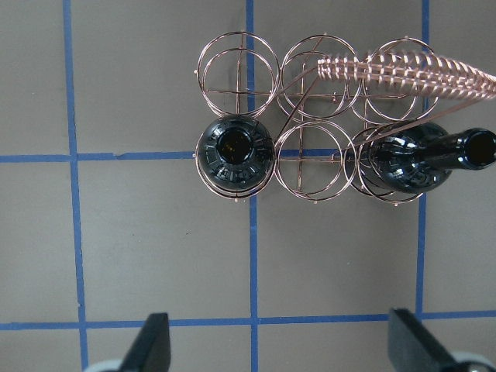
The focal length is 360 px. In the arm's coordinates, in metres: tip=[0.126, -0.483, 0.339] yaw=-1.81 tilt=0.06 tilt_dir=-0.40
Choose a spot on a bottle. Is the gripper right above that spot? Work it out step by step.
Bottle: at (412, 160)
Where the gripper would land: (256, 219)
Offset right in the image ≈ 0.135 m
Offset up in the image ≈ 0.074 m
Image right, in the arm's axes = (cos(yaw), sin(yaw)) = (cos(-1.81), sin(-1.81)) = (-0.237, -0.972)
Image up, in the arm's axes = (-sin(yaw), cos(yaw)) = (0.972, -0.237)
Move = offset right * image right + offset up * image up = 0.135 * (-0.237, -0.972) + 0.074 * (0.972, -0.237) = (0.040, -0.149) m
Target = tip + move = (0.126, -0.483) + (0.040, -0.149) = (0.166, -0.632) m
Distance to move = sqrt(0.040^2 + (-0.149)^2) = 0.154 m
Lined up (within 0.02 m)? 0.154 >= 0.02, so no
